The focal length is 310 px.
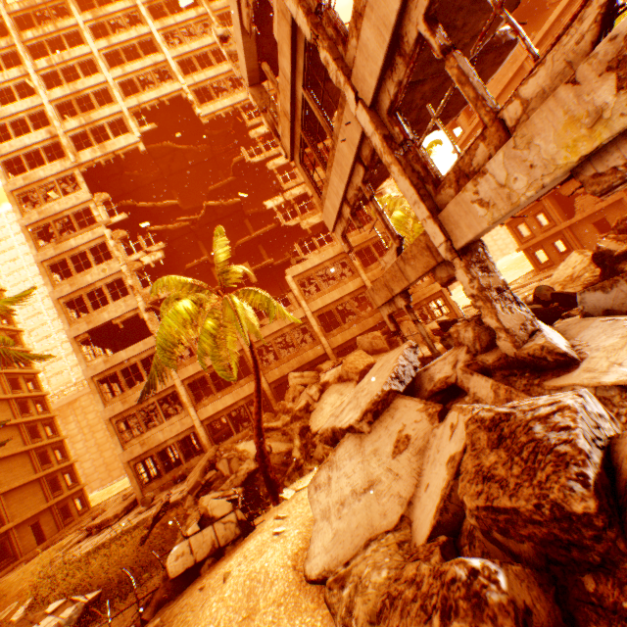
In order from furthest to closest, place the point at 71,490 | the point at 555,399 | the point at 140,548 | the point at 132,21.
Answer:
the point at 71,490 > the point at 132,21 > the point at 140,548 > the point at 555,399

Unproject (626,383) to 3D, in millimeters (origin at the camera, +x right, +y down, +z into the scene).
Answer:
(3444, 771, 3449)

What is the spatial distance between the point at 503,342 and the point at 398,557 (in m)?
3.59

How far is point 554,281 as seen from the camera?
35.8 ft

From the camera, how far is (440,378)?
6.61 metres

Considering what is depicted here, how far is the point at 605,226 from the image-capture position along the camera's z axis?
2723 cm

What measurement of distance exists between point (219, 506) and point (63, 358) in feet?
276

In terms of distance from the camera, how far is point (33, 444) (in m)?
33.6

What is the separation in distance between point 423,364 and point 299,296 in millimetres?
14504

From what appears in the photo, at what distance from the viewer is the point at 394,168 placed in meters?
5.69

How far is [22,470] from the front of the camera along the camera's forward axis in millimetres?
31391

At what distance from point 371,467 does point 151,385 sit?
27.2 feet

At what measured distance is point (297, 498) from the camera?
8.52 meters

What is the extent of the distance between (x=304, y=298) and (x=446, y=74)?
17.4 metres

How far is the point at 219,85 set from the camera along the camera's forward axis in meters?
27.0

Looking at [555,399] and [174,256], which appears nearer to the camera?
[555,399]

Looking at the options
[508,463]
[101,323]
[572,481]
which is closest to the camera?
[572,481]

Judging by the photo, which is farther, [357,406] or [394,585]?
[357,406]

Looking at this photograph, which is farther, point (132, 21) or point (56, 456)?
point (56, 456)

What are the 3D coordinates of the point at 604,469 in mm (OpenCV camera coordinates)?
(2030, 1088, 2184)

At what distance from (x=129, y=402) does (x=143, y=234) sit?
56.0ft

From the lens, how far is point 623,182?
9.71 ft

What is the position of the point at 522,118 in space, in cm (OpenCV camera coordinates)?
(229, -214, 344)
